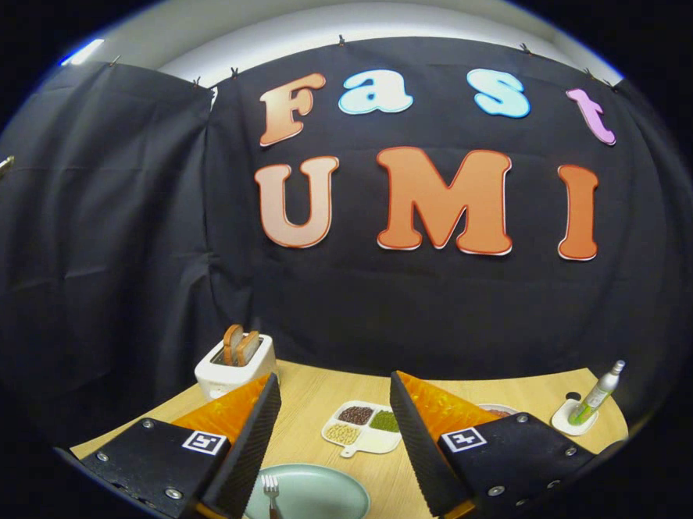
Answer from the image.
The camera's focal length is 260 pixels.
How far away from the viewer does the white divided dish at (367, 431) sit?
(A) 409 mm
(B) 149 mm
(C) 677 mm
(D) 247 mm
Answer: A
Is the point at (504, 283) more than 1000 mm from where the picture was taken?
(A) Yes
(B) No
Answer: B
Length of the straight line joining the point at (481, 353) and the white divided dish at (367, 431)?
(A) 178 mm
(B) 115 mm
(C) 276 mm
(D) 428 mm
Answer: D
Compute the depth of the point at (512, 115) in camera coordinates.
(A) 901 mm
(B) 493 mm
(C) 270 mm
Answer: B
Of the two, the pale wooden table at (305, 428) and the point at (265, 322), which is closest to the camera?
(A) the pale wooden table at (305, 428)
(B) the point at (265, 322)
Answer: A
